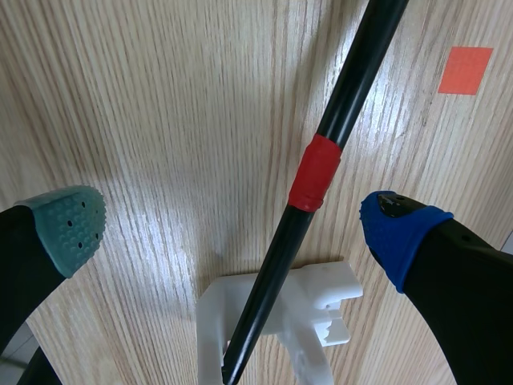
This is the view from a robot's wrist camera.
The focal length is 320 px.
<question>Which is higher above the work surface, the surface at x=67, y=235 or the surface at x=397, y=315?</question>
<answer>The surface at x=67, y=235</answer>
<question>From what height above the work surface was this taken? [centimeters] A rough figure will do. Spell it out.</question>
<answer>Twelve centimetres</answer>
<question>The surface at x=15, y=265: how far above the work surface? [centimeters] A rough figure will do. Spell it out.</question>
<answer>Six centimetres</answer>
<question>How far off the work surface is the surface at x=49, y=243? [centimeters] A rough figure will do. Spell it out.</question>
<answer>Five centimetres</answer>
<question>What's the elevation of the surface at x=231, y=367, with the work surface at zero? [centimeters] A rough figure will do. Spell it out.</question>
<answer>Four centimetres</answer>
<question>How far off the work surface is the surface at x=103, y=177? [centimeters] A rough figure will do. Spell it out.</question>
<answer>Zero centimetres</answer>
